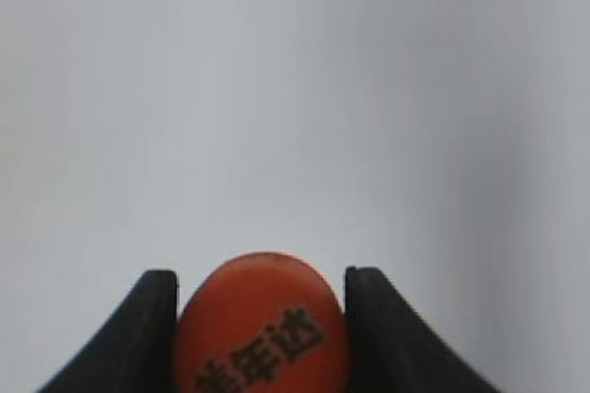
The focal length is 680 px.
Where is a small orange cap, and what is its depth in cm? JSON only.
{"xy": [262, 333], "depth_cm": 10.5}
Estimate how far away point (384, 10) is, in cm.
34.6
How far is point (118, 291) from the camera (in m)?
0.357
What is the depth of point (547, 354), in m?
0.333
